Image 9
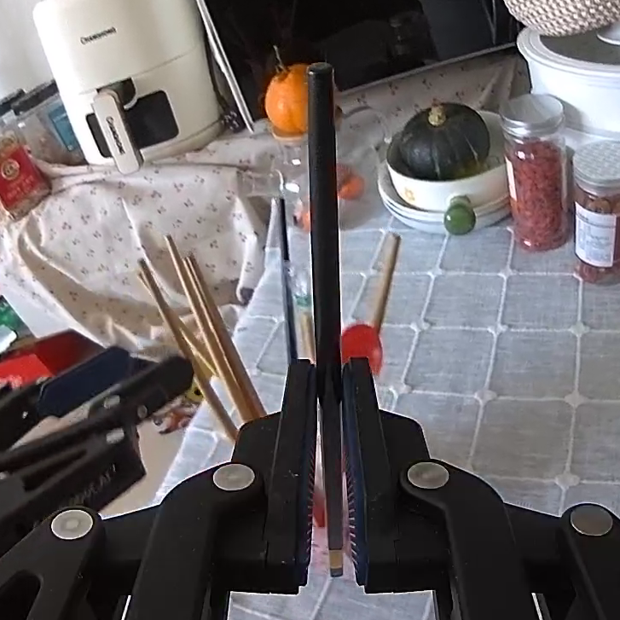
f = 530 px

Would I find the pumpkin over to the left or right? right
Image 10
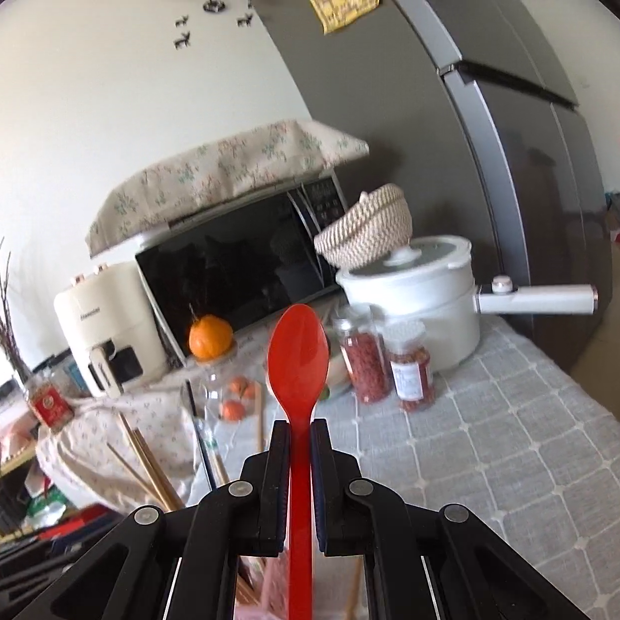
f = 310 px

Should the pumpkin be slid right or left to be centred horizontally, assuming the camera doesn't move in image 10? right
